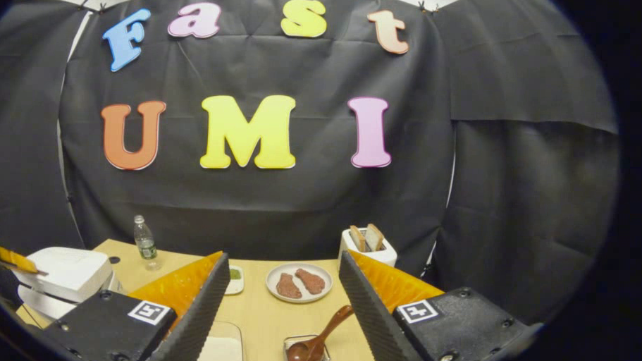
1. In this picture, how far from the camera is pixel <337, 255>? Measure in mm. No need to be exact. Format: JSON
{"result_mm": 952}
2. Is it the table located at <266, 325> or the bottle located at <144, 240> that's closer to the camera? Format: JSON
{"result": "table"}
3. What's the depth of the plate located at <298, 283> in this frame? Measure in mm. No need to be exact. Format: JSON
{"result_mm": 654}
